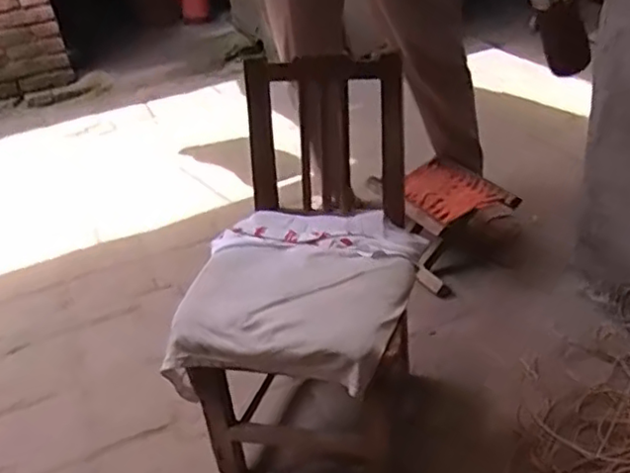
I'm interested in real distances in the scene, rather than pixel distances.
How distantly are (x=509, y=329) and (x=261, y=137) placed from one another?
66.5 cm

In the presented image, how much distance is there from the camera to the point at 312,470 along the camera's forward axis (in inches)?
42.04

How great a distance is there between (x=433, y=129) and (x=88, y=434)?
1.054 m

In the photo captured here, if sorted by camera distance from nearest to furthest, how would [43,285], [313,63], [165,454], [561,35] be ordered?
[313,63] → [165,454] → [561,35] → [43,285]

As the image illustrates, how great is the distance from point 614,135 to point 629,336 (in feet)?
1.266

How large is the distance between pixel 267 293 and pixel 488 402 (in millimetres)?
474

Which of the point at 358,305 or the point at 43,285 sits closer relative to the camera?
the point at 358,305

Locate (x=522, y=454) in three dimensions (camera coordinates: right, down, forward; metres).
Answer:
(0.345, 0.362, 1.080)

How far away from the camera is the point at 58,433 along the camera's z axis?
1.301 metres

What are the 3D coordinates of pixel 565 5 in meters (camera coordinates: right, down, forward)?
(0.509, -0.468, 1.384)

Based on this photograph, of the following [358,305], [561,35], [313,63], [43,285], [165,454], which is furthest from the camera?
[43,285]

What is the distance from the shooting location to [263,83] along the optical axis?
108.6cm

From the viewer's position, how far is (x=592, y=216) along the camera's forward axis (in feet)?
4.269

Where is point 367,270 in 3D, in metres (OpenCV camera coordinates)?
(0.080, 0.053, 1.015)

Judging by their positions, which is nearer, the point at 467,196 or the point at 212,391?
the point at 212,391

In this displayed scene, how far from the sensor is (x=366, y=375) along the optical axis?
0.871 meters

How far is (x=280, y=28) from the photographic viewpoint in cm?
147.6

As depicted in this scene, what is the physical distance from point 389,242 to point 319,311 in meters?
0.190

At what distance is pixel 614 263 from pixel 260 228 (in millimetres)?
704

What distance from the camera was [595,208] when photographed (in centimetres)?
129.0

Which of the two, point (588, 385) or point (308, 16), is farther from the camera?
point (308, 16)

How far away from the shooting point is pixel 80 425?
4.314 ft

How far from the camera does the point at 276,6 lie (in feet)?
4.701
